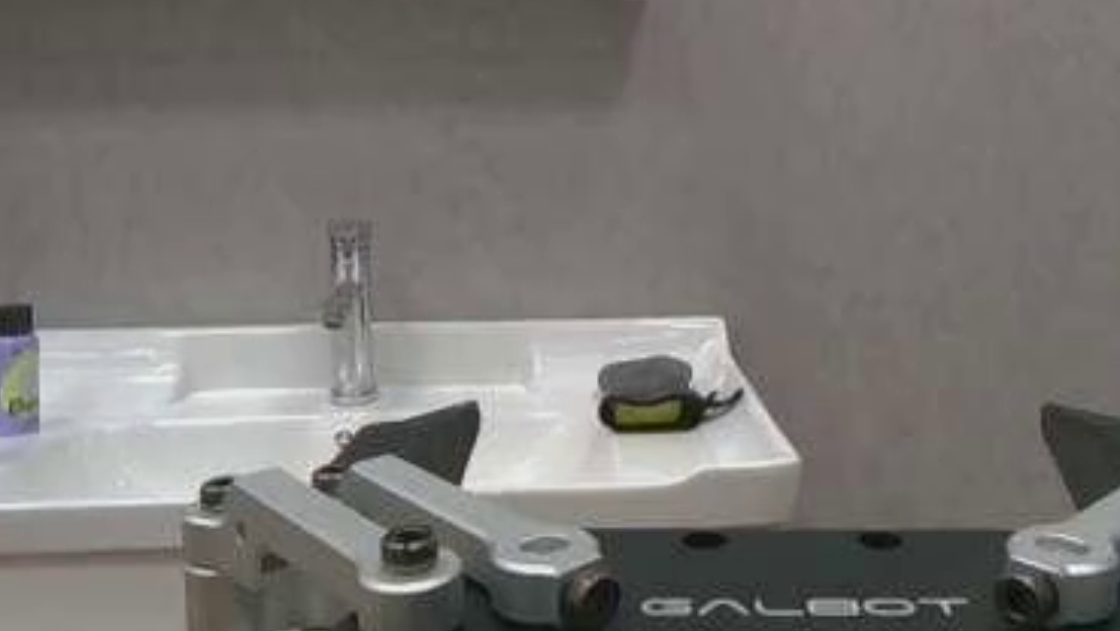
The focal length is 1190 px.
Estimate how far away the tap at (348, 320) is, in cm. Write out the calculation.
Actual size ≈ 18.8 cm
Edge pixels: (345, 222), (352, 404)
Size in the image = sqrt((352 - 345)^2 + (404 - 222)^2) = 182 px
Depth = focal length * actual size / size in the image = 1190 * 18.8 / 182 = 122.9 cm
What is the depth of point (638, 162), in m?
1.282
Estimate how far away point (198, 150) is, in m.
1.233
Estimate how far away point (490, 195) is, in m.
1.268
